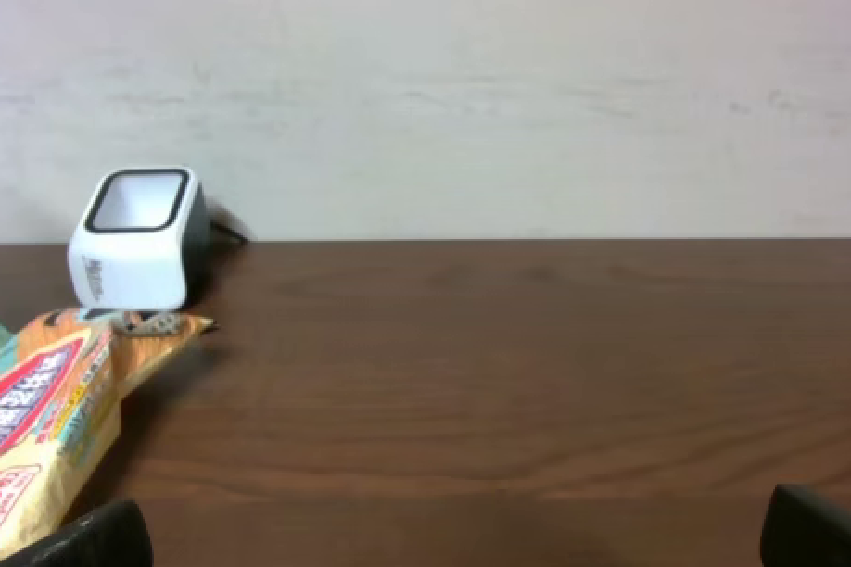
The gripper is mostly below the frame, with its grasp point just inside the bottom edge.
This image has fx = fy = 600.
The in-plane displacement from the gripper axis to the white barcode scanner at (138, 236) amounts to 23.9cm to the left and 5.4cm down.
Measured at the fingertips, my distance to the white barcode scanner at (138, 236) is 44.9cm.
